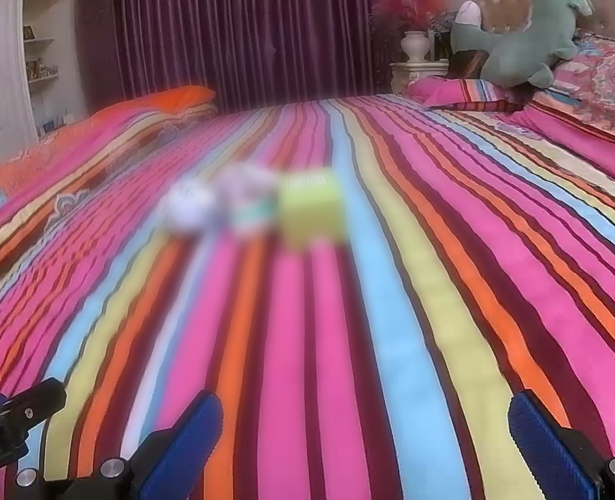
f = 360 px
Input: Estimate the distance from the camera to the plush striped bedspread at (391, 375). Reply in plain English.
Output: The distance between the lens and the plush striped bedspread at (391, 375) is 18.3 cm.
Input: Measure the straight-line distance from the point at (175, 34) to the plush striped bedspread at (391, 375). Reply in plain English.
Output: The point at (175, 34) and the plush striped bedspread at (391, 375) sit about 321.5 cm from each other.
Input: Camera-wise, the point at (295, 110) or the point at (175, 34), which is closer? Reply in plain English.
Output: Looking at the point at (295, 110) and the point at (175, 34), what sits nearer the lens is the point at (295, 110).
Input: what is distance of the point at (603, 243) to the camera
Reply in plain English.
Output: The camera sees the point at (603, 243) at a depth of 25.6 cm.
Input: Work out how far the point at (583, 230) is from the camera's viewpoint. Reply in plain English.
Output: The distance between the lens and the point at (583, 230) is 28.0 cm.
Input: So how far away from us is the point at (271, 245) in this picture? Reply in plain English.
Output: From the look of it, the point at (271, 245) is 33.6 cm from the camera.
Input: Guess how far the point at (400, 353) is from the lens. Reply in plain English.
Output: The z-distance from the camera to the point at (400, 353) is 19.5 cm.
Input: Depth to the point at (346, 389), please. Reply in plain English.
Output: Looking through the camera, the point at (346, 389) is about 18.0 cm away.
